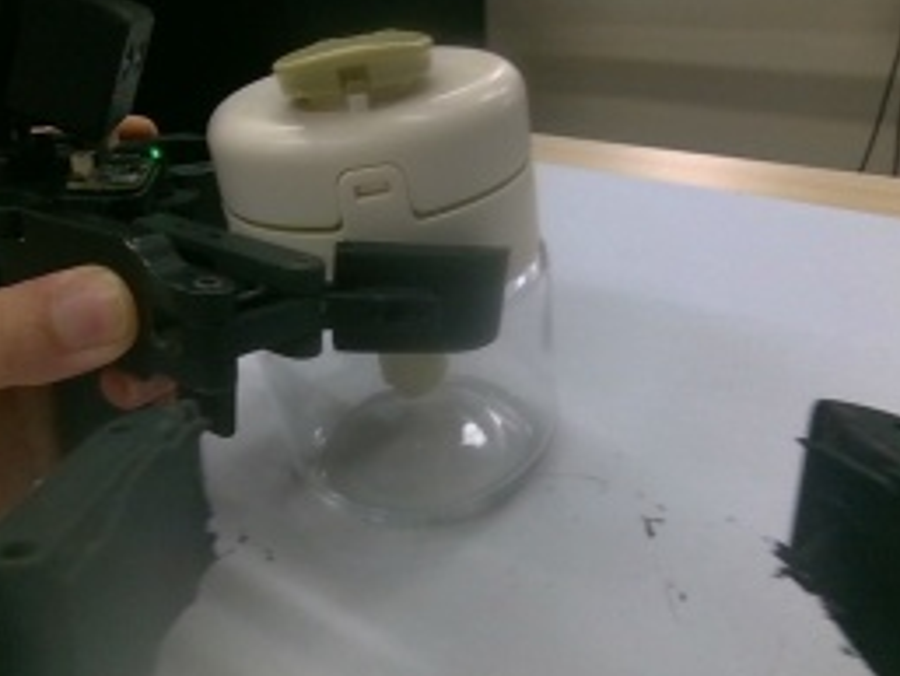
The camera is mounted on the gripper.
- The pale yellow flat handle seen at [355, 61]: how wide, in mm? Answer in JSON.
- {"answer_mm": 14}
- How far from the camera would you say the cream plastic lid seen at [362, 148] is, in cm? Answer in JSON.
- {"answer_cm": 15.6}
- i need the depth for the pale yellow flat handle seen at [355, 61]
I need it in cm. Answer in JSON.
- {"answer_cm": 15.4}
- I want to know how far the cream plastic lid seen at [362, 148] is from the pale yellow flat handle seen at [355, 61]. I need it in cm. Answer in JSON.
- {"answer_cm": 1.8}
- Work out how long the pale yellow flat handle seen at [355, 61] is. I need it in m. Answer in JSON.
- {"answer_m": 0.030}
